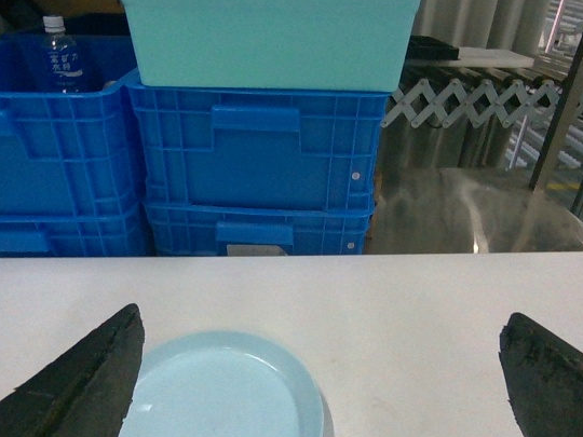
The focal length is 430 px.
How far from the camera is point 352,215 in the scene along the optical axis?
1.896ft

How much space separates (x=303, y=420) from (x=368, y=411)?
0.057 meters

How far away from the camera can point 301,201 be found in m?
0.577

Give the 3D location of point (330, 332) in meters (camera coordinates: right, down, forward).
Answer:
(0.041, 0.121, 0.452)

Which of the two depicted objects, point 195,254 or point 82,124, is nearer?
point 82,124

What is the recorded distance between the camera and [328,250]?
2.001 feet

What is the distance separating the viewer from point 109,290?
495 millimetres

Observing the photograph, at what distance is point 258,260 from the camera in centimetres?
56.2

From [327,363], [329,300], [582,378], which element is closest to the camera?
[582,378]

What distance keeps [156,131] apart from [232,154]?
0.097 m

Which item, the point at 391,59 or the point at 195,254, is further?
the point at 195,254

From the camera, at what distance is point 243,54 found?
47.5 centimetres

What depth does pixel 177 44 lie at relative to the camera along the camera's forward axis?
1.530 feet

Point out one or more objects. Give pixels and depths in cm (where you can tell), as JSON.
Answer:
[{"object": "blue tray", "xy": [222, 403], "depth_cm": 36.7}, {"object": "folding lattice", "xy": [459, 101]}]

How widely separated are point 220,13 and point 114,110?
16.3cm

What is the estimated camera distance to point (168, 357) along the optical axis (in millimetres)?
405

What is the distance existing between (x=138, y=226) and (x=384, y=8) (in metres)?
0.404

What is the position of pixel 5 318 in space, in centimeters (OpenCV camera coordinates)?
(-30.5, 10.8, 45.1)
